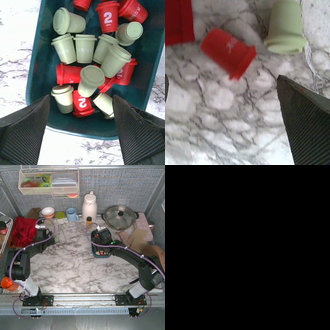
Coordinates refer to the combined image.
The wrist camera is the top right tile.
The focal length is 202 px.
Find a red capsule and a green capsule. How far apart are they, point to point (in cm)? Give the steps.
Red capsule: at (228, 52), depth: about 16.5 cm
Green capsule: at (285, 27), depth: about 16.9 cm
Offset across the image: about 5.2 cm
Depth offset = 16.9 - 16.5 = 0.4 cm
Distance = sqrt(offset across the image^2 + depth offset^2) = sqrt(5.2^2 + 0.4^2) = 5.2 cm
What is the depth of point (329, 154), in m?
0.072
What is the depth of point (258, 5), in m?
0.193
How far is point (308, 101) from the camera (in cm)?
9.2
